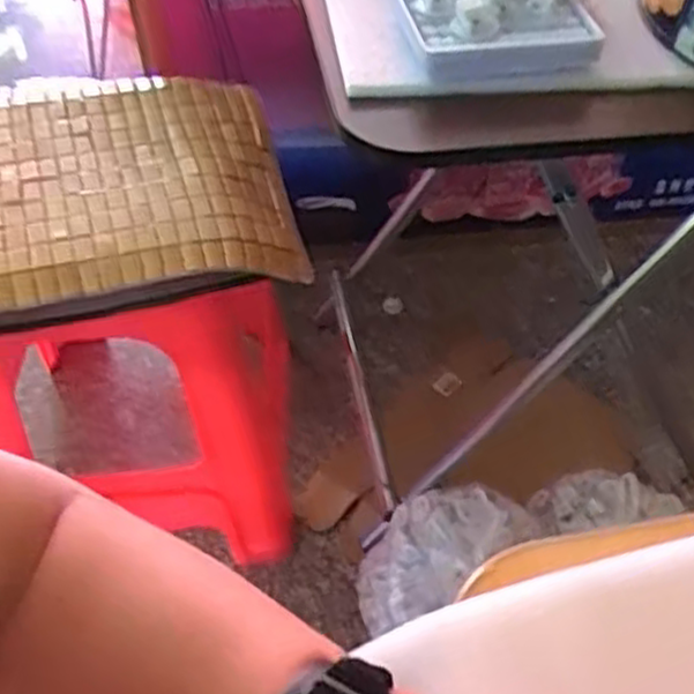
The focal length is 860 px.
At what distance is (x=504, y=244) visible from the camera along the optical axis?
59.14 inches

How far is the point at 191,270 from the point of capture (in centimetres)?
81.2

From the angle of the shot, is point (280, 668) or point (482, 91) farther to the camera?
point (482, 91)

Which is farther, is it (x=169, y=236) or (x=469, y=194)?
(x=469, y=194)

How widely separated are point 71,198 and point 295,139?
486 mm

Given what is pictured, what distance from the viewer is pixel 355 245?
1424 mm

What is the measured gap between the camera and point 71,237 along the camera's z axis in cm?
83.1

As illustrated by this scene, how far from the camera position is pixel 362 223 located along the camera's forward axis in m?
1.437

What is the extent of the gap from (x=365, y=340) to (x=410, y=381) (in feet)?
0.471

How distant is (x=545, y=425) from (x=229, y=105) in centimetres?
74.6

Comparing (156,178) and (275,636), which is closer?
(275,636)

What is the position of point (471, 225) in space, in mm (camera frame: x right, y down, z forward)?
(215, -207, 1463)

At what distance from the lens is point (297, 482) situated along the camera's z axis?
125.7cm

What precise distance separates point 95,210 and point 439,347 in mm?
691

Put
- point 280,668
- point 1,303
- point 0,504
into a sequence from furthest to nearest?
point 1,303
point 0,504
point 280,668

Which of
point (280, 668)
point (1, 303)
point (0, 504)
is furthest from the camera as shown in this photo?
point (1, 303)

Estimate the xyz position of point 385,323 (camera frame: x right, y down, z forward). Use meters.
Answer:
(0.065, -0.037, 1.412)

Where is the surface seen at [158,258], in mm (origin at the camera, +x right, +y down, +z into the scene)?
(-170, -80, 820)

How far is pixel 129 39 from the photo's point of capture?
196.4cm

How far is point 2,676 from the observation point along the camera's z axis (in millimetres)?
306

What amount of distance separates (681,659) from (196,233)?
0.650 meters

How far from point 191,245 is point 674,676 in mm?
634

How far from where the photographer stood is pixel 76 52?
6.662 feet
